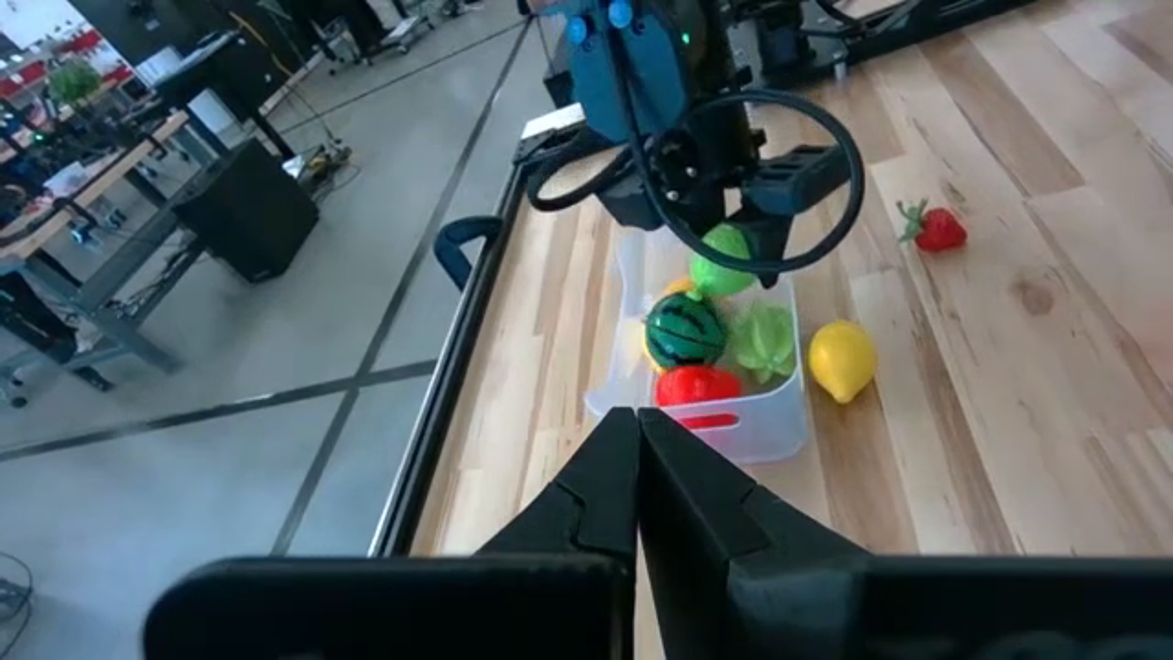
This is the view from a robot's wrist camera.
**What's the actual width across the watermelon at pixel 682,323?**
About 5.5 cm

